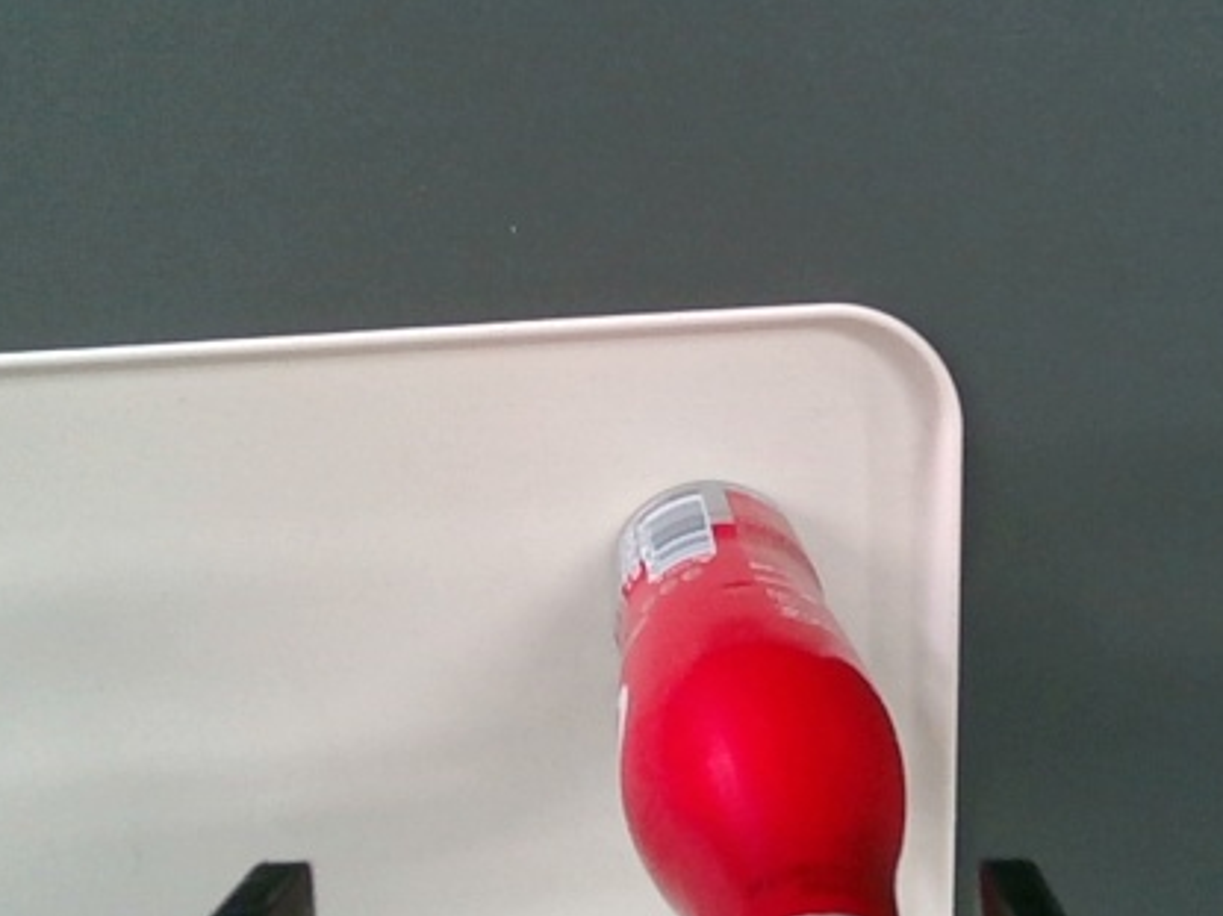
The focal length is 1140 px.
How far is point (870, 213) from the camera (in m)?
0.282
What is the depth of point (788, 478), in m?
0.298
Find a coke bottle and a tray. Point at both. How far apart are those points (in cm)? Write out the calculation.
Coke bottle: pixel (764, 805), depth ≈ 16.8 cm
Tray: pixel (193, 673), depth ≈ 29.5 cm
Gap in the image plane ≈ 14.2 cm
Depth gap = 29.5 − 16.8 = 12.7 cm
Total distance = √(gap in the image plane² + depth gap²) = √(14.2² + 12.7²) = 19.1 cm
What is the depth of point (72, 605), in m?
0.286
